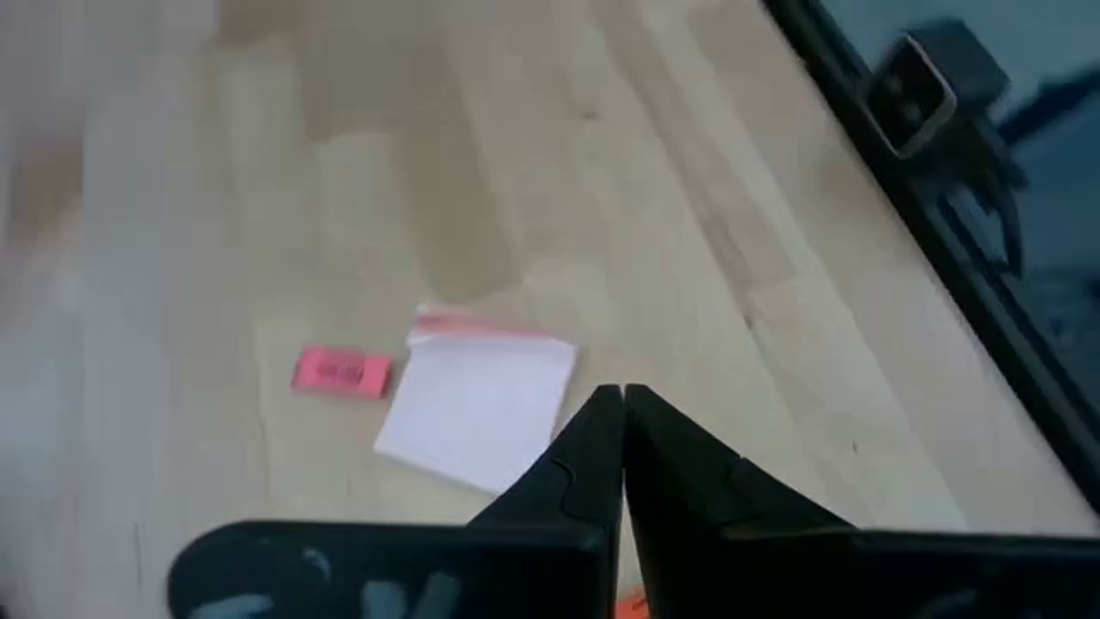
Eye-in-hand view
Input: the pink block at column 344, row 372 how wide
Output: 2.2 cm
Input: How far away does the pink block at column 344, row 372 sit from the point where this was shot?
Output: 26.9 cm
